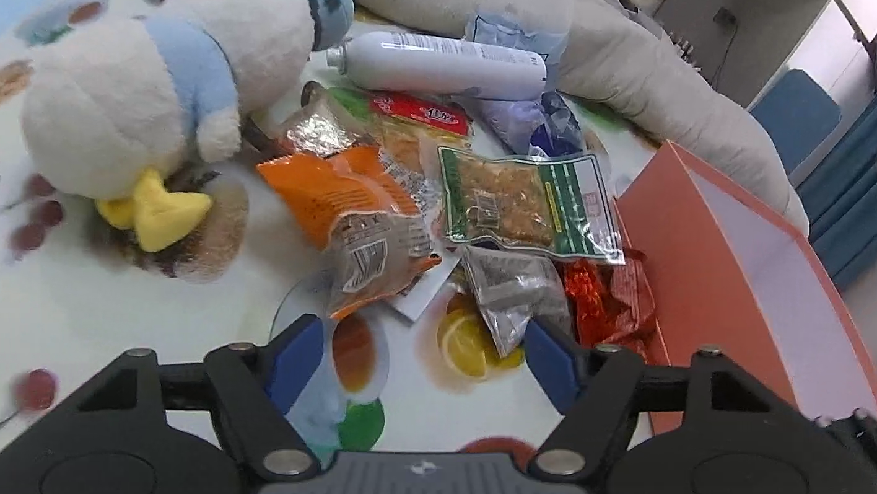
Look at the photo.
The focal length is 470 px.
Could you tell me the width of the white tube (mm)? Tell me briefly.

Probably around 57 mm.

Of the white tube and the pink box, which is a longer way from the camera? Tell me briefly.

The white tube is further away.

